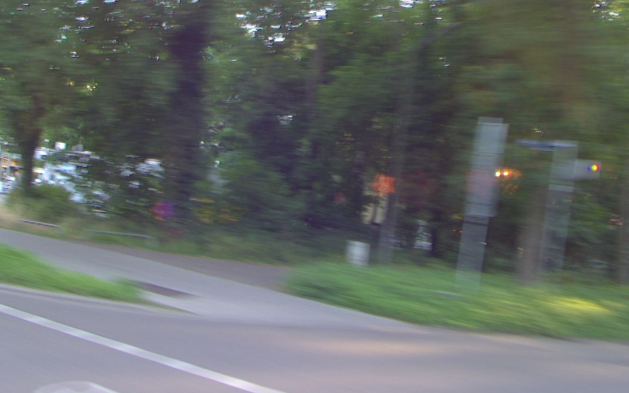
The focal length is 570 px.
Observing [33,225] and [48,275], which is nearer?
[48,275]

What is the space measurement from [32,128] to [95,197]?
345cm

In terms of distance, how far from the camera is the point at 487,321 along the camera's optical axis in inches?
454

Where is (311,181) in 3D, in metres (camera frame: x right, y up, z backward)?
(-0.21, 0.66, -27.94)

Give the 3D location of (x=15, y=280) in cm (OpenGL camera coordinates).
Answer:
(-445, -120, -810)

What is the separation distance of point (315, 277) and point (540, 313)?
4.73 metres

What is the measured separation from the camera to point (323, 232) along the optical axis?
73.8 feet

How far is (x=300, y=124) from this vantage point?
27625mm

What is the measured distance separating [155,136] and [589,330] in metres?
14.7

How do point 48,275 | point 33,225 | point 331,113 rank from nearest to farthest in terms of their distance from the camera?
1. point 48,275
2. point 33,225
3. point 331,113

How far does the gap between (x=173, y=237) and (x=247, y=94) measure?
1259 centimetres

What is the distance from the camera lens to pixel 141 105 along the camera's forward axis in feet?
65.3

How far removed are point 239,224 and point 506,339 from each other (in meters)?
10.9

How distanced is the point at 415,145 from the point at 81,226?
12396mm

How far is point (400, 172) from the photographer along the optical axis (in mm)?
22372

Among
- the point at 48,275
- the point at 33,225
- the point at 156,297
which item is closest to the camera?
the point at 48,275

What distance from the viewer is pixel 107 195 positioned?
766 inches

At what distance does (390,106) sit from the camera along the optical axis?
2409 cm

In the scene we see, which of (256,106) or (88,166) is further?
(256,106)

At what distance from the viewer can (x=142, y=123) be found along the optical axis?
865 inches

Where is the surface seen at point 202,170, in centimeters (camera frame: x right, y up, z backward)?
(-355, 80, -1792)

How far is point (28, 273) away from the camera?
8095mm

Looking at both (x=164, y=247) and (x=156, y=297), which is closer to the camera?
(x=156, y=297)
